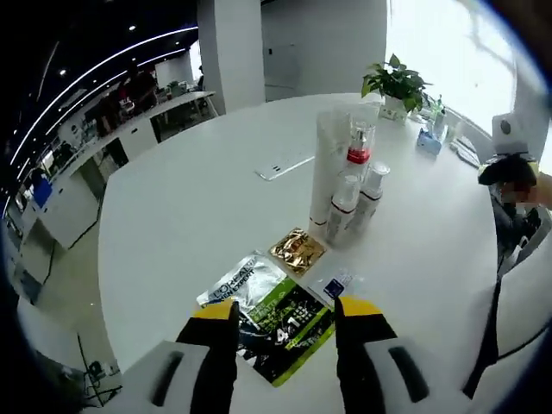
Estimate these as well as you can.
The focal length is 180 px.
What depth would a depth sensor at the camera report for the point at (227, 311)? 0.088 metres or so.
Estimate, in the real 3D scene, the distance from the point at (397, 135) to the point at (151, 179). 0.890 metres
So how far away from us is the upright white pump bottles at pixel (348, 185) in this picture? 0.189 metres or so.
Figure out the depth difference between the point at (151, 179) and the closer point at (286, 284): 0.191 metres.
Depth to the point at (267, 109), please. Maybe 0.758 metres.
